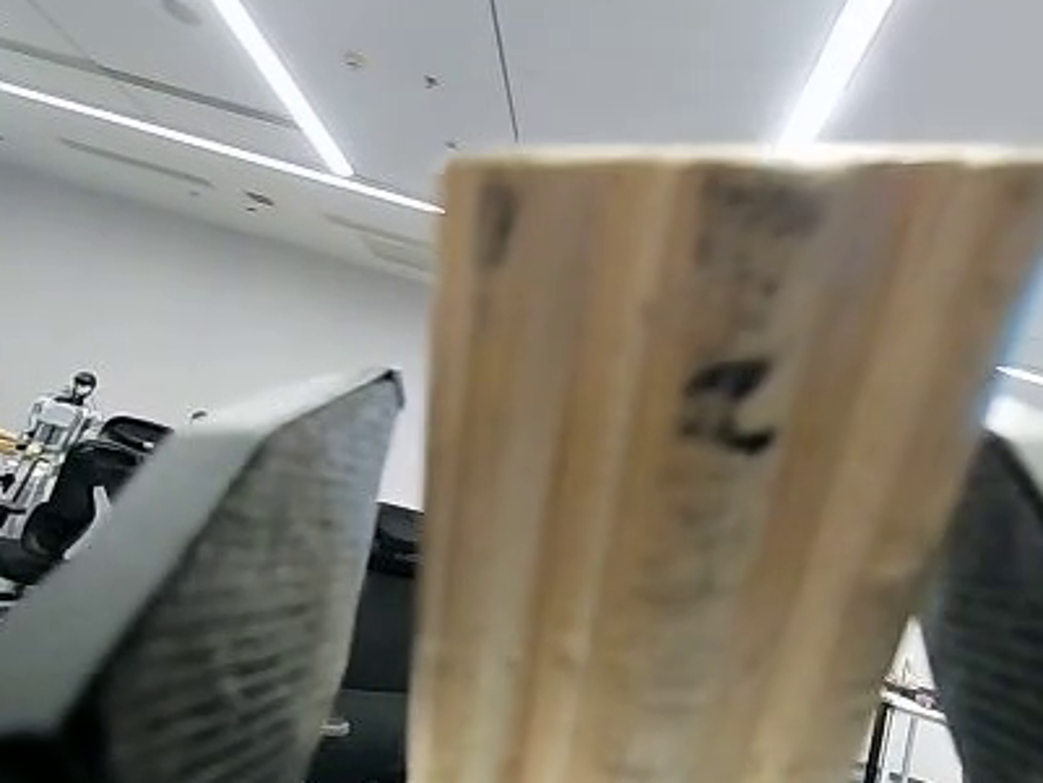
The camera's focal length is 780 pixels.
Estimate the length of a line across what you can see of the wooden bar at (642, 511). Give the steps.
True size ≈ 4.7 cm
Opposite edges: (430, 499), (939, 528)
Apparent size = √((939 - 430)² + (528 - 499)²) = 510 px
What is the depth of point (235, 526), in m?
0.063
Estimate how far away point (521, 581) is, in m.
0.079
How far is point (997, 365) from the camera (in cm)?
6.7
